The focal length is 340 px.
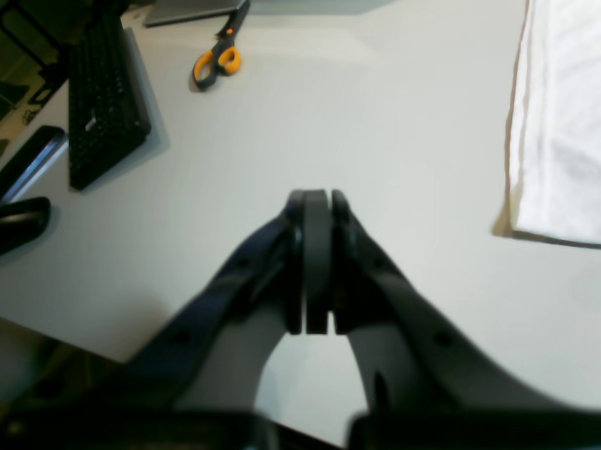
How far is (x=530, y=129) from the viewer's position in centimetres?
27.4

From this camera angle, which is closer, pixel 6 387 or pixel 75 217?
pixel 75 217

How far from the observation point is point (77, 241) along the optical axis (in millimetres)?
409

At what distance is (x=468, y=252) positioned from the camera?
0.786ft

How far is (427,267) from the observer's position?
0.800ft

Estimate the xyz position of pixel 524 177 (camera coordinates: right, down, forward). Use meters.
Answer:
(0.171, -0.036, 0.251)

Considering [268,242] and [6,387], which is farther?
[6,387]

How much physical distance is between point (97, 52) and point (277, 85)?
423 mm

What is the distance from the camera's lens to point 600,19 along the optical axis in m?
0.305

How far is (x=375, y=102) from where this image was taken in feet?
1.147

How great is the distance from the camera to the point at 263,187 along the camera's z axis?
1.128 feet

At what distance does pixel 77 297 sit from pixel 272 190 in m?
0.232

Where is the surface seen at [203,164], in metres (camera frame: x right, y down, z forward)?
(-0.111, -0.070, 0.398)

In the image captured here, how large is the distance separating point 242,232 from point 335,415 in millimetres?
175

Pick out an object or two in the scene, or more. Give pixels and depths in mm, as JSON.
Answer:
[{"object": "keyboard", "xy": [104, 99], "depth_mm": 503}]

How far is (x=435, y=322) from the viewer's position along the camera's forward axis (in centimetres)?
6.6

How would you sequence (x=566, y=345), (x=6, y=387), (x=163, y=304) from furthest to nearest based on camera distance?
(x=6, y=387), (x=163, y=304), (x=566, y=345)

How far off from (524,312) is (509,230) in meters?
0.059
